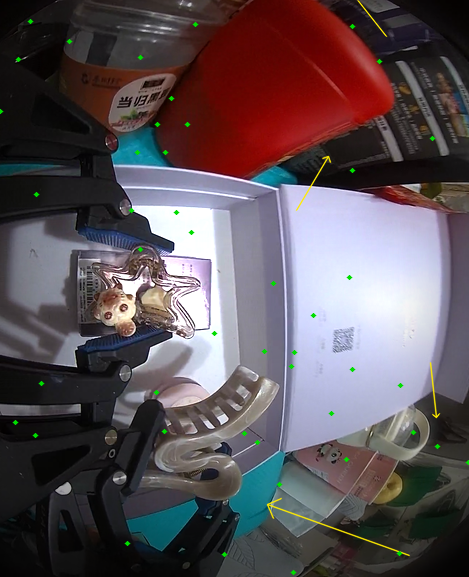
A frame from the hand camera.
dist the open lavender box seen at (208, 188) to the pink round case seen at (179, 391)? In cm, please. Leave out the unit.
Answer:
14.0
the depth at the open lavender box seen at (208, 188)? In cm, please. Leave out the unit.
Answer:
12.3
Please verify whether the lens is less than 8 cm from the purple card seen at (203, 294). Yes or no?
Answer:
No
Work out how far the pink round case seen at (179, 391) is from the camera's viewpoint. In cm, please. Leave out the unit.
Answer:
14.7
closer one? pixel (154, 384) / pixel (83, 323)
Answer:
pixel (83, 323)
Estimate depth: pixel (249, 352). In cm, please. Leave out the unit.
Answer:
17.8
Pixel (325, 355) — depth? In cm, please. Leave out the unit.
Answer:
14.6
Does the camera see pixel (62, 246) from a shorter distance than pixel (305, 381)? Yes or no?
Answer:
Yes
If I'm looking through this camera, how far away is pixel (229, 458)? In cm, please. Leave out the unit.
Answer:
10.0
